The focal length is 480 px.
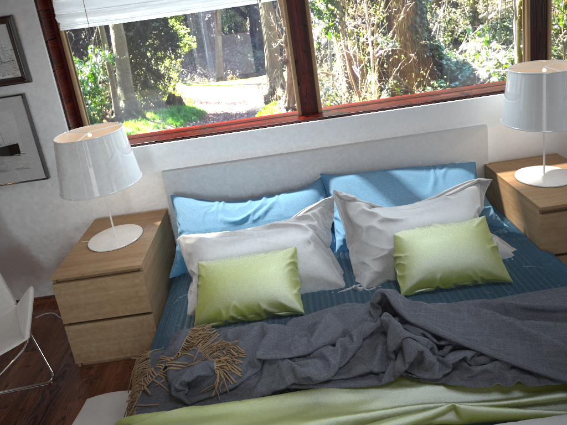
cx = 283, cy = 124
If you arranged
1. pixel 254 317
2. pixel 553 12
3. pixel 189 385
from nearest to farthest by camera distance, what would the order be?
pixel 189 385, pixel 254 317, pixel 553 12

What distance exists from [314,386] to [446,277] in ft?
2.52

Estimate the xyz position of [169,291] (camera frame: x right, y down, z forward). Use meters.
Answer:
(-0.62, 0.91, 2.62)

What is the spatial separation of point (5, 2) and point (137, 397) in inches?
79.6

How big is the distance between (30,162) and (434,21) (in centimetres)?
242

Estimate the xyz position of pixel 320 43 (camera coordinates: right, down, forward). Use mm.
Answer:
(214, -463, 2765)

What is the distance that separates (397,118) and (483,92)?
1.69ft

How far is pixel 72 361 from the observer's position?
95.7 inches

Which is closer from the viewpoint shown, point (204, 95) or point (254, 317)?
point (254, 317)

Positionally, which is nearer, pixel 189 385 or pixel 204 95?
pixel 189 385

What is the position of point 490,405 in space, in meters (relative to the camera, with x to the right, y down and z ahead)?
(0.62, 0.84, 1.44)

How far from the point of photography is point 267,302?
2032 millimetres

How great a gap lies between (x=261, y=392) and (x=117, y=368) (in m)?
1.08

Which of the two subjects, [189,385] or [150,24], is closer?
[189,385]

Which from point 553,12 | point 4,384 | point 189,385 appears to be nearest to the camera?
point 189,385

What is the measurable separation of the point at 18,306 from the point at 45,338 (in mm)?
400

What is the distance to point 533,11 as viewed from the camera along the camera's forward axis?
9.01ft

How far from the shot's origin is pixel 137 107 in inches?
111

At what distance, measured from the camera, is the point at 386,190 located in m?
2.60

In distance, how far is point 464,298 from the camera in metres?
2.02

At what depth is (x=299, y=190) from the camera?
2687 millimetres

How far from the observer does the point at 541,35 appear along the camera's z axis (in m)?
2.79

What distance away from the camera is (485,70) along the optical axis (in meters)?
2.83
